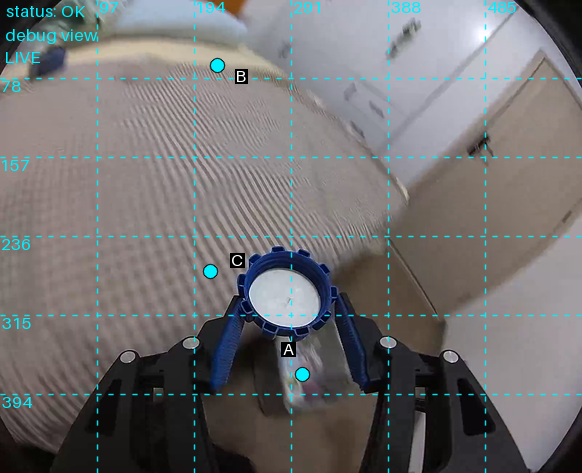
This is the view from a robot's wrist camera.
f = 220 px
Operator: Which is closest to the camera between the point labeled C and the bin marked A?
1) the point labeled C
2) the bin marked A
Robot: 1
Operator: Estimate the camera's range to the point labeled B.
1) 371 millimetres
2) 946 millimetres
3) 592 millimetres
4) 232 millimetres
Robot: 3
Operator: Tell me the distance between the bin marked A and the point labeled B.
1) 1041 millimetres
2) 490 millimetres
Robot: 1
